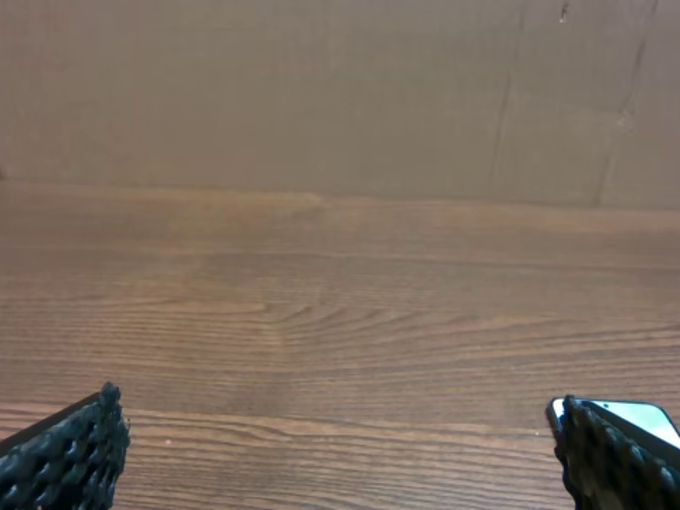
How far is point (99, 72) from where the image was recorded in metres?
0.565

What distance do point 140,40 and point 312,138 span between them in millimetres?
231

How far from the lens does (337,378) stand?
13.09 inches

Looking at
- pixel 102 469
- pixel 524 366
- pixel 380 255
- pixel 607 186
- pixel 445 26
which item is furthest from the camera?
pixel 607 186

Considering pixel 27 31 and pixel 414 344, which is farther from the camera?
pixel 27 31

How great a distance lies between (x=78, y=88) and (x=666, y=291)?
699 millimetres

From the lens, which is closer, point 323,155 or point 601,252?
point 601,252

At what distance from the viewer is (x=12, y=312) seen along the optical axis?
0.391 m

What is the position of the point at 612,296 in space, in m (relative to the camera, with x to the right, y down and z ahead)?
(0.257, 0.039, 0.426)

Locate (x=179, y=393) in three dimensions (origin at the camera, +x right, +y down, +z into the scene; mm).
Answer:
(-111, 96, 319)

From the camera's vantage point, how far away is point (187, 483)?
0.858 ft

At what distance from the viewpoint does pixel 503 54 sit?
533 mm

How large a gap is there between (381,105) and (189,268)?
30.3cm

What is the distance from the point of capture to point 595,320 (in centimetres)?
39.4

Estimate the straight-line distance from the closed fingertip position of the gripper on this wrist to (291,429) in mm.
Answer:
216

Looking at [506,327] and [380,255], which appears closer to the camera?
[506,327]

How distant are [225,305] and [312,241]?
137mm

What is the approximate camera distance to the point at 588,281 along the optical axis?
447 millimetres

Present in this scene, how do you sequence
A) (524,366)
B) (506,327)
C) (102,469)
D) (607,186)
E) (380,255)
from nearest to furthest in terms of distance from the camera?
(102,469), (524,366), (506,327), (380,255), (607,186)

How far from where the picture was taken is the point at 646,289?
1.432 ft

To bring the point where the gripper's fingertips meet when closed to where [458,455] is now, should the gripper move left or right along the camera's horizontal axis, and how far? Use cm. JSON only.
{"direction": "right", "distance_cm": 7.2}

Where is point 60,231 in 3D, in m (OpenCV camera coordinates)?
(-0.311, -0.026, 0.514)

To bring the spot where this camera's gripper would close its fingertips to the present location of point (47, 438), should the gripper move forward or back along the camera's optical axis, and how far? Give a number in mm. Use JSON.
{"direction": "back", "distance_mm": 23}

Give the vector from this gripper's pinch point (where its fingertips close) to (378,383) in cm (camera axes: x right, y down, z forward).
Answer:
(2.8, 5.8, 23.4)

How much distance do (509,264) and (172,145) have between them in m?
0.442

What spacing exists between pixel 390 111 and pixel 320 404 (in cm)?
38.7

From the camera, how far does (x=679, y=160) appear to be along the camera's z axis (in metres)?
0.581
